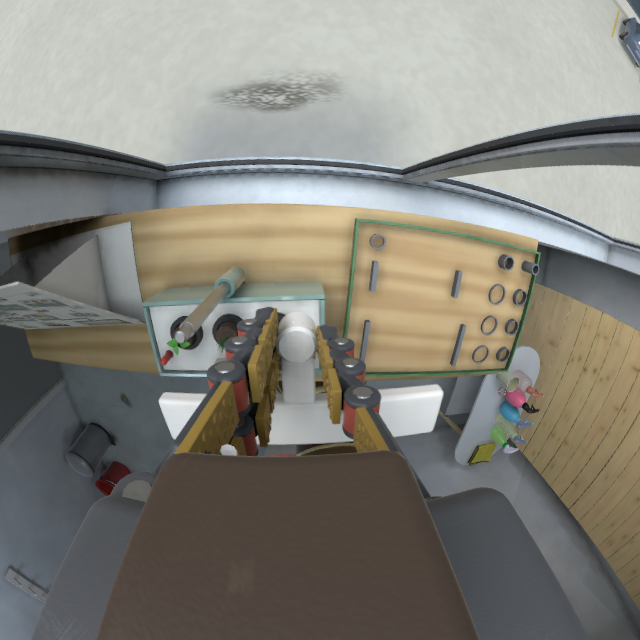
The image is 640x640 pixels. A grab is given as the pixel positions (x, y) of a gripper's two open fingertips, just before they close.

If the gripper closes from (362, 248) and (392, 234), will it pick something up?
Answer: Yes

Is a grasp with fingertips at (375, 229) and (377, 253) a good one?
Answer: Yes

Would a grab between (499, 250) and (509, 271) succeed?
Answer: Yes

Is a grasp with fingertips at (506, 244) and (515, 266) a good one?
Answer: No

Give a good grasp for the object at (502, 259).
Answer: [[501, 273], [507, 249]]

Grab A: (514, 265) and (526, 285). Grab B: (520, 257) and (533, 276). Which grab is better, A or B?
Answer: B

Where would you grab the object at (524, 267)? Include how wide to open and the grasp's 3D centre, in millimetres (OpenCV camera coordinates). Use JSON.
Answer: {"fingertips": [[524, 276], [529, 256]], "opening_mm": 43, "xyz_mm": [428, -110, 466]}

